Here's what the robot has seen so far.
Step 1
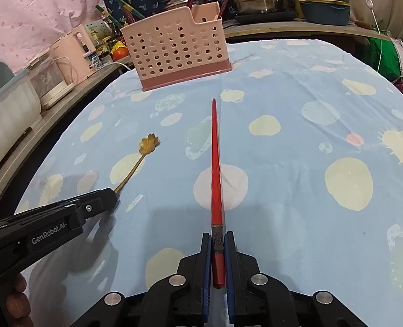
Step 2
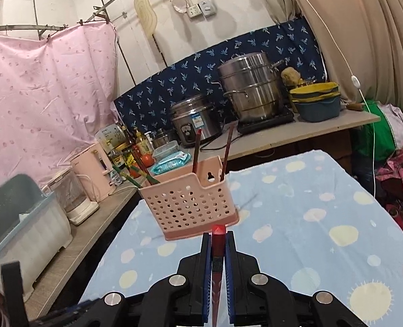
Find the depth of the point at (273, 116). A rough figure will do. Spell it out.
Thirty-seven inches.
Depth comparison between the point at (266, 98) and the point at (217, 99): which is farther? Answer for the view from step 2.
The point at (217, 99).
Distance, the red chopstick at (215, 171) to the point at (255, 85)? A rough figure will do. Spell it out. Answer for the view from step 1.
Seven inches.
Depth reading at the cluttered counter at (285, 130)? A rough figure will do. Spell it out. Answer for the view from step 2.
Thirty-three inches.
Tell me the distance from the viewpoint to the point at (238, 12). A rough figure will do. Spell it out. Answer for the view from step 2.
Forty-five inches.
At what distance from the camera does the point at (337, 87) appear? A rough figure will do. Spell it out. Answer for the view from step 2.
Twenty-eight inches.
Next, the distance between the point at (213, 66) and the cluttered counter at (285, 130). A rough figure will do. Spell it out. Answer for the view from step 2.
Twenty-six inches.
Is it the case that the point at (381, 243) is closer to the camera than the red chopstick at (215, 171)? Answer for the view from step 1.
Yep.
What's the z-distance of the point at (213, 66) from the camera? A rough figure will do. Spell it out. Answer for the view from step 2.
Forty-eight inches.
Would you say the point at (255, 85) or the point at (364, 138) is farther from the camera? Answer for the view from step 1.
The point at (255, 85).
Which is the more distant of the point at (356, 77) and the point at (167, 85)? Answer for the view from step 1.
The point at (167, 85).
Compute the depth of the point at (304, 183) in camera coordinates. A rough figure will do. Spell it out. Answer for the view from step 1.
Six inches.
